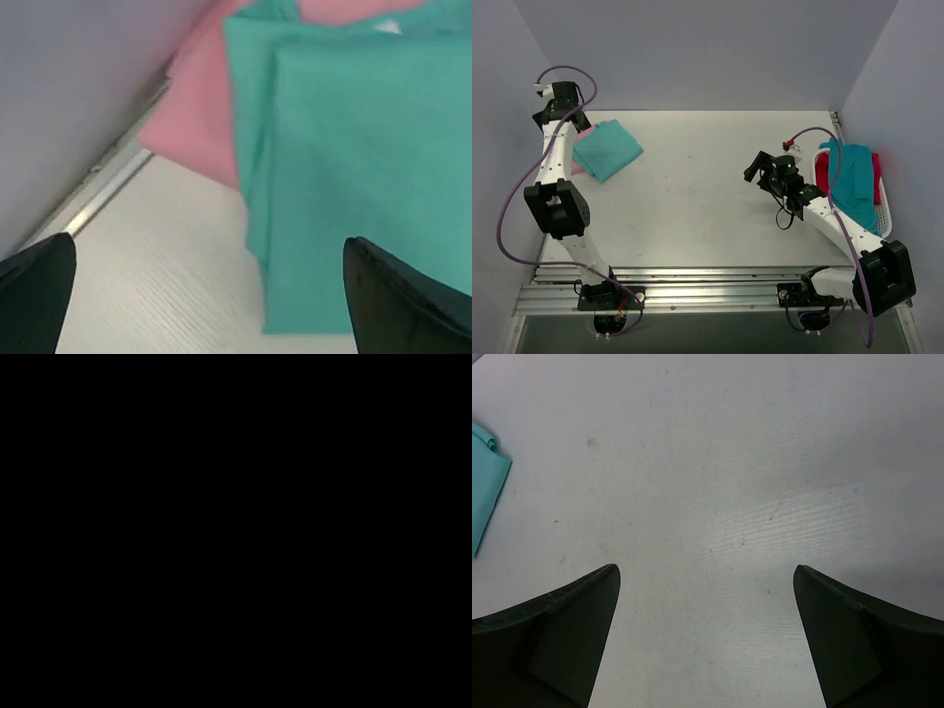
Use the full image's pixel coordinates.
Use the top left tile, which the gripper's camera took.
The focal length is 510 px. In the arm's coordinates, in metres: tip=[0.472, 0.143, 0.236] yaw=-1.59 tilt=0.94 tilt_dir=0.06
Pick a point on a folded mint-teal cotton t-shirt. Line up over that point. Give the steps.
Folded mint-teal cotton t-shirt: pixel (435, 169)
Going straight down, the gripper lands at: (255, 228)
Offset right in the picture: about 0.115 m
Offset up in the picture: about 0.039 m
Picture right, in the arm's axes = (cos(yaw), sin(yaw)) = (cos(-1.59), sin(-1.59)) = (-0.019, -1.000)
Picture up, in the arm's axes = (-sin(yaw), cos(yaw)) = (1.000, -0.019)
Move = offset right * picture right + offset up * picture up = 0.115 * (-0.019, -1.000) + 0.039 * (1.000, -0.019) = (0.037, -0.116) m
New position = tip + move = (0.472, 0.143) + (0.037, -0.116) = (0.509, 0.027) m
Length of the move = sqrt(0.037^2 + (-0.116)^2) = 0.122 m
Lined up to begin with (within 0.02 m)? 0.122 >= 0.02, so no
